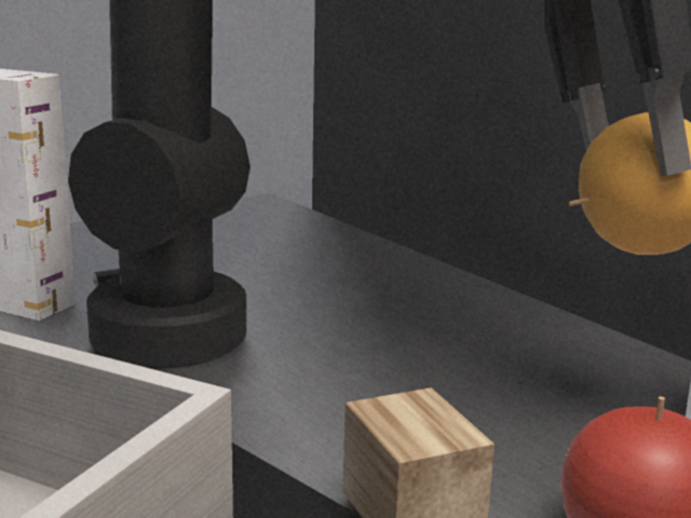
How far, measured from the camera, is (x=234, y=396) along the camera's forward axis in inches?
21.36

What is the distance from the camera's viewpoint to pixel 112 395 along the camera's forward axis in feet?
1.307

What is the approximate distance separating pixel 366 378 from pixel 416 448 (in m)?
0.183

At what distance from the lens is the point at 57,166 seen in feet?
2.087

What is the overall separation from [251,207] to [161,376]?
574mm

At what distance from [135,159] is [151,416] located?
7.85 inches

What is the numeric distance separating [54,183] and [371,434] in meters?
0.347

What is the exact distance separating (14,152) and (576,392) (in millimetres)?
404

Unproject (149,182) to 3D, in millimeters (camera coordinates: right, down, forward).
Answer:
(-118, -46, 539)

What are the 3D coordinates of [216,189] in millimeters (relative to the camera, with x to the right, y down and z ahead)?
(-83, -45, 575)

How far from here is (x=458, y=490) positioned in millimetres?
396

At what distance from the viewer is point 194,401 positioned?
1.216 ft

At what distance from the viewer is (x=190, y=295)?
588 mm

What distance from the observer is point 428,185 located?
0.897m

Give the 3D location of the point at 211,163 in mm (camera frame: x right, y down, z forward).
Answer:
(-85, -61, 567)

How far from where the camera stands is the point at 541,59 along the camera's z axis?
2.476 feet

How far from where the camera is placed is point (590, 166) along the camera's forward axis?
0.464m
